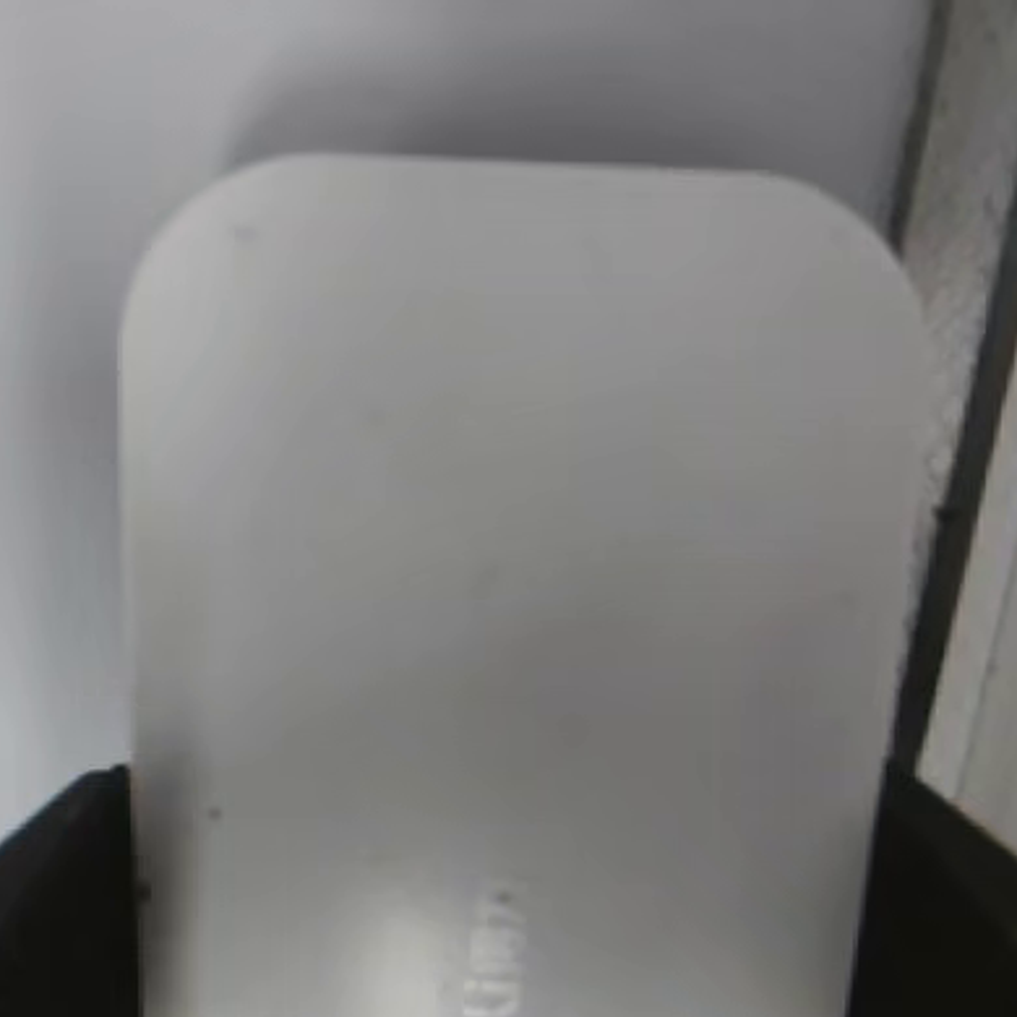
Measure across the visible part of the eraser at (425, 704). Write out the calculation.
True size ≈ 5.8 cm
Edge pixels: (136, 704), (890, 704)
Apparent size = 890 - 136 = 754 px
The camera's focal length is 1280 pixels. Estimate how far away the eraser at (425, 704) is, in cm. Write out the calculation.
Distance from the camera = focal length * true size / apparent size = 1280 * 5.8 / 754 = 9.8 cm
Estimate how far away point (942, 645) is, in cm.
14.6
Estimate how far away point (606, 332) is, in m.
0.092
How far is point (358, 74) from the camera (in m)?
0.119
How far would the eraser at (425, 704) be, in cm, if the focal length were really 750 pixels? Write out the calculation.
Distance from the camera = focal length * true size / apparent size = 750 * 5.8 / 754 = 5.8 cm
